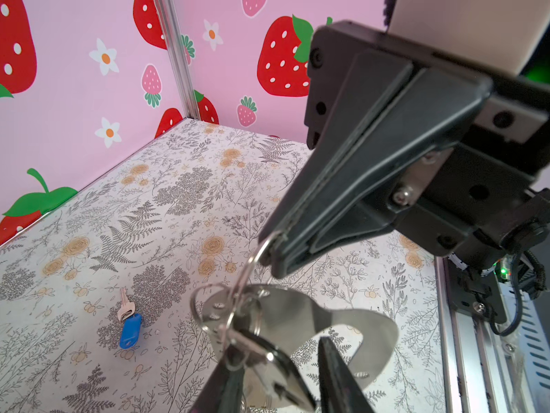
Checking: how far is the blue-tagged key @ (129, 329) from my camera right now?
31.0 centimetres
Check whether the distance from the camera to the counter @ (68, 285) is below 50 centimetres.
yes
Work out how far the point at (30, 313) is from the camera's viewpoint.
33.6 centimetres
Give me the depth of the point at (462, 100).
7.1 centimetres
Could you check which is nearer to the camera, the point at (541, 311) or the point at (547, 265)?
the point at (541, 311)
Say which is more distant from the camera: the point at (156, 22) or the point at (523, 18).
the point at (156, 22)
